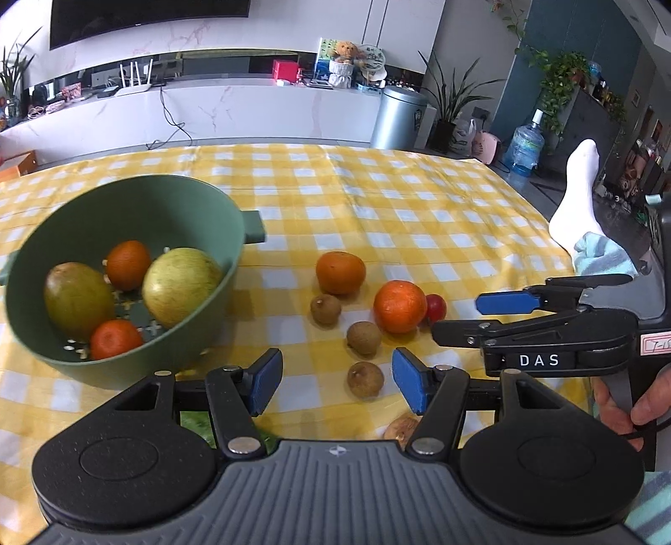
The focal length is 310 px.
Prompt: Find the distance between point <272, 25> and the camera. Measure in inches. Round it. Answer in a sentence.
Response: Point <272, 25> sits 50 in from the camera.

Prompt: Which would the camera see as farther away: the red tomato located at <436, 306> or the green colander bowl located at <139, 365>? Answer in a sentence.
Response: Of the pair the red tomato located at <436, 306> and the green colander bowl located at <139, 365>, the one farther out is the red tomato.

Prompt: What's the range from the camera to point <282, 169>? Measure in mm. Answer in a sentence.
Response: Along the camera's viewing axis, point <282, 169> is 451 mm out.

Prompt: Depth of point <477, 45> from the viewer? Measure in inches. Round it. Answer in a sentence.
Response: From the viewpoint of this photo, point <477, 45> is 62 in away.

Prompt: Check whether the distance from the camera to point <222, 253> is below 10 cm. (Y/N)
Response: N

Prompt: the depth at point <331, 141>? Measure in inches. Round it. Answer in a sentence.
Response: The distance from the camera to point <331, 141> is 65 in.

